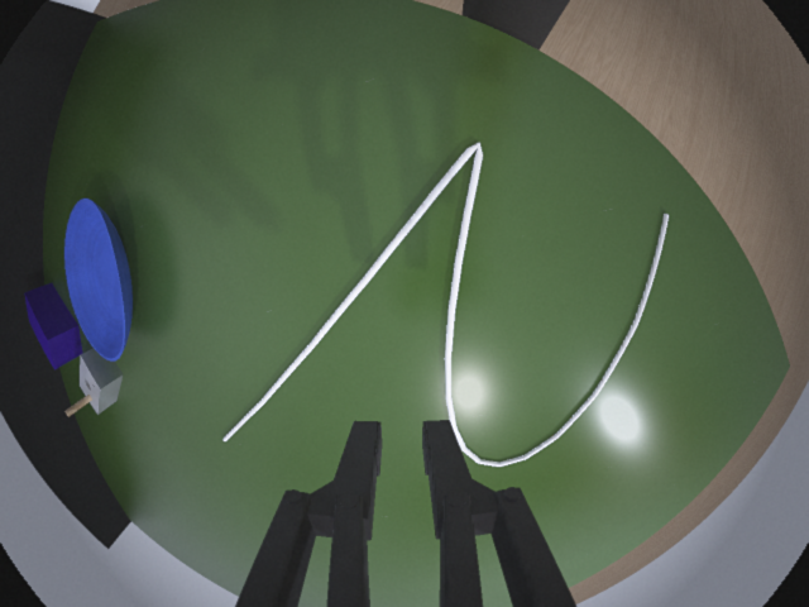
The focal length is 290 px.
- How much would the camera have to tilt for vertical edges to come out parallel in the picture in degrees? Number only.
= 72
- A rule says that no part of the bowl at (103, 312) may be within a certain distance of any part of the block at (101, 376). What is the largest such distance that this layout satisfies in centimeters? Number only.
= 3.7
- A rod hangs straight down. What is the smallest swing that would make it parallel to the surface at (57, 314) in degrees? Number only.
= 0
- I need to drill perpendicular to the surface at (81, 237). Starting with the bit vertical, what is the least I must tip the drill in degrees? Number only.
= 43
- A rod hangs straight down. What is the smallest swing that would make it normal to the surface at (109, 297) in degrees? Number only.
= 2
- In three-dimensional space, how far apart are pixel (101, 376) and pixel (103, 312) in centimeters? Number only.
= 8.0
